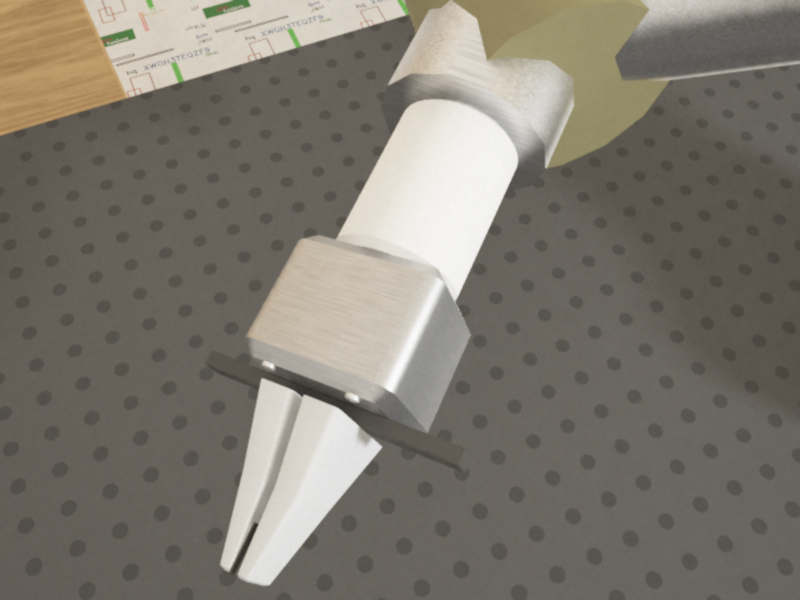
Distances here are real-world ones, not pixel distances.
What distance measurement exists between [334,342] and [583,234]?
0.257 meters

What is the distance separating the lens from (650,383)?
0.397 meters

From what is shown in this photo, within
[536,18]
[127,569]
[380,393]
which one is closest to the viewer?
[380,393]

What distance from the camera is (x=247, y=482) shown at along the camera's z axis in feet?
0.760

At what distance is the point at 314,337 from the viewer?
23.3 centimetres

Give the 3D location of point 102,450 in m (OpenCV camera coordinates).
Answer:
(-0.157, 0.080, 0.374)

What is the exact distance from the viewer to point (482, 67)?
0.257 m

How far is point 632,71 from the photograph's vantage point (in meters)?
0.280

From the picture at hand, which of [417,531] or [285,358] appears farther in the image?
[417,531]

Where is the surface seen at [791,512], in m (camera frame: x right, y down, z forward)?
(0.202, 0.110, 0.366)

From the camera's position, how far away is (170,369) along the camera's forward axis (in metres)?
0.395

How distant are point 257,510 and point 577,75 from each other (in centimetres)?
20.0

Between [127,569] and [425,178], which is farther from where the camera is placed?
[127,569]

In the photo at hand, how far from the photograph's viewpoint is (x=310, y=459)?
224 millimetres

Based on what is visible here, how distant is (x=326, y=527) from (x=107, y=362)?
15.5cm

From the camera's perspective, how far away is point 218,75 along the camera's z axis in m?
0.496

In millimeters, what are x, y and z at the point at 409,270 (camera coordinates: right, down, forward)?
(3, -10, 234)

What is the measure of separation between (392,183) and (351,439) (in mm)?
91

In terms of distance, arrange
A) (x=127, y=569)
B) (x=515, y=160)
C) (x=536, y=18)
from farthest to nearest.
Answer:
(x=127, y=569) → (x=515, y=160) → (x=536, y=18)

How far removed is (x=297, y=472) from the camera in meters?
0.225

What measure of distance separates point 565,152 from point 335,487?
18.2 cm

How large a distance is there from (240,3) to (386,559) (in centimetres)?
144.7
